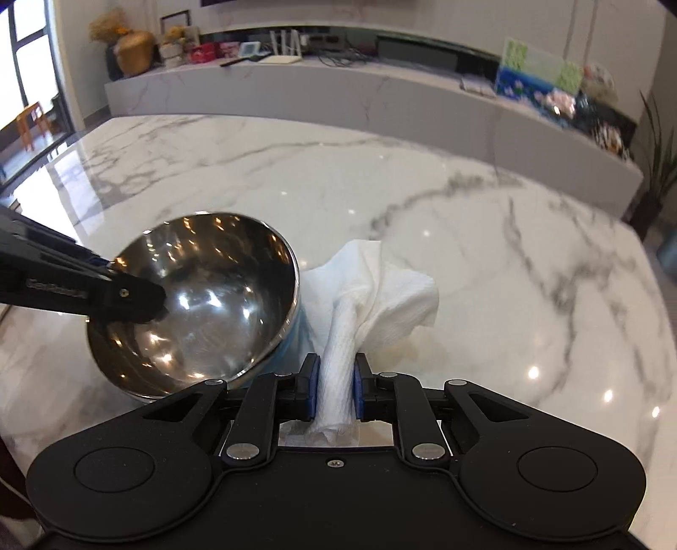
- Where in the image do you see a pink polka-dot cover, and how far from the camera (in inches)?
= pink polka-dot cover not found
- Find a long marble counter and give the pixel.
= (381, 102)
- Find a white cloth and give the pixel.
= (372, 292)
